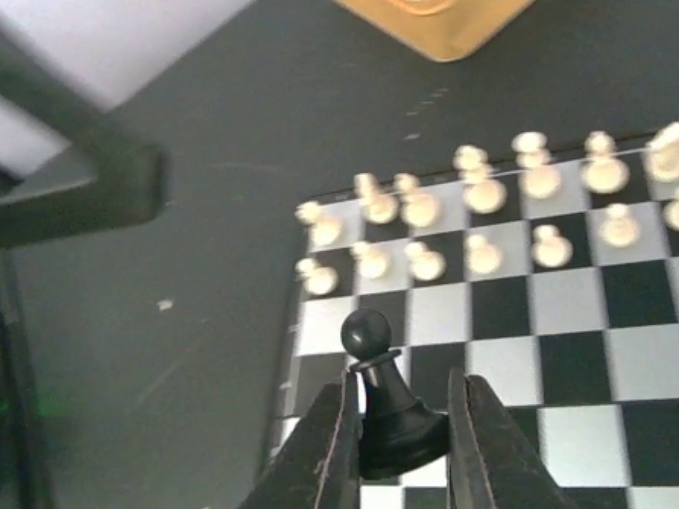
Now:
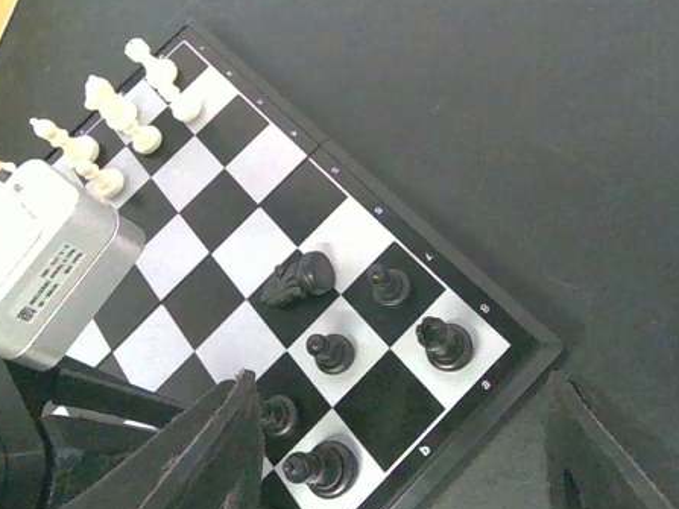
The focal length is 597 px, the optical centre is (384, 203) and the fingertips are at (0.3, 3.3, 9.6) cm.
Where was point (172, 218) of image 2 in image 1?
[673, 322]
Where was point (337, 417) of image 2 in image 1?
out of view
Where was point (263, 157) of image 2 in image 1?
out of view
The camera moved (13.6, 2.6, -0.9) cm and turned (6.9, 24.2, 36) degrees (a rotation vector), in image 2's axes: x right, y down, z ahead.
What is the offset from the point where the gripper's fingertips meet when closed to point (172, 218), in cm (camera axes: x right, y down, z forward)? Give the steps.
Match in image 1: (673, 322)
Lens distortion: small
With the camera's turn undone = (673, 322) rotated by (-6.9, -24.2, -36) degrees = (450, 274)
Disparity in x = 450 - 172 = 278 px
Pixels from centre = 450 - 384 = 66 px
Depth = (focal length · move right - pixels from centre · move ahead) / disparity = (597 · 13.6 - 66 · (-0.9)) / 278 = (8119.2 - (-59.4)) / 278 = 8178.6 / 278 = 29.4 cm
Right of the camera = (x - centre x) · depth / focal length = (172 - 384) · 29.4 / 597 = -10.4 cm
Down from the camera = (y - centre y) · depth / focal length = (218 - 203) · 29.4 / 597 = 0.7 cm
From the fingertips = (right, down, depth) - fingertips = (-10.4, 0.7, 29.4) - (0.3, 3.3, 9.6) = (-10.7, -2.6, 19.8) cm
Between the fingers? no
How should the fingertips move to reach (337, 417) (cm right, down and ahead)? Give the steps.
Match in image 1: out of view, so can't triangulate
Estimated depth ≈ 22.4 cm
Right of the camera = (x - centre x) · depth / focal length = (337 - 384) · 22.4 / 597 = -1.8 cm
Down from the camera = (y - centre y) · depth / focal length = (417 - 203) · 22.4 / 597 = 8.0 cm
From the fingertips = (right, down, depth) - fingertips = (-1.8, 8.0, 22.4) - (0.3, 3.3, 9.6) = (-2.1, 4.7, 12.8) cm
Between the fingers? no
